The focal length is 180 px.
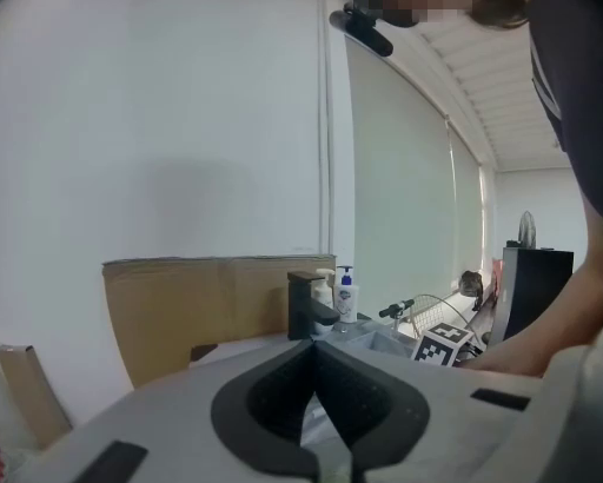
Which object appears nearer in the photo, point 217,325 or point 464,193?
point 217,325

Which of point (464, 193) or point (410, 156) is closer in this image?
point (410, 156)

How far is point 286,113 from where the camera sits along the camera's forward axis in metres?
0.497

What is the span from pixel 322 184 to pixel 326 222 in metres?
0.121

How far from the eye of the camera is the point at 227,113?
1.372 feet

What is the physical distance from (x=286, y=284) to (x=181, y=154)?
1.388 feet

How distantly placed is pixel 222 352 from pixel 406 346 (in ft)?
1.408

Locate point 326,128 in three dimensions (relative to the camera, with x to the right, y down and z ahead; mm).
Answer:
(82, -387, 553)

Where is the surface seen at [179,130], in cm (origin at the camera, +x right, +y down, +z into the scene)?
(-30.7, -28.2, 36.6)

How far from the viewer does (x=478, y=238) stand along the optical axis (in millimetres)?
2159

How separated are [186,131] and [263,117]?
0.215 metres

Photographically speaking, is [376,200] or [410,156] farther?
[410,156]

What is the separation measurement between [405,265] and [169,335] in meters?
1.333

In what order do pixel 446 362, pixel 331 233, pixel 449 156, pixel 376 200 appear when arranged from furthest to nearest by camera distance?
pixel 449 156
pixel 376 200
pixel 331 233
pixel 446 362

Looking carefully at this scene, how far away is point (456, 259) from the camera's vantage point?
64.73 inches

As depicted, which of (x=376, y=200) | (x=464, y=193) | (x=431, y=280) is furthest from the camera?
(x=464, y=193)

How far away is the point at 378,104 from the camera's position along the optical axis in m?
0.982

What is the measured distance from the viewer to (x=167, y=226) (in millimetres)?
363

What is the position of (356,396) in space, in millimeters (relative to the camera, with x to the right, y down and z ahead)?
(24, 72, 63)

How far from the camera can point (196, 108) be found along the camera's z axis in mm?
379

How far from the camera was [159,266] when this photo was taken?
0.342 metres

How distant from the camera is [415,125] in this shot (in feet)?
3.904

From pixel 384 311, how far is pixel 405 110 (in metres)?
1.534
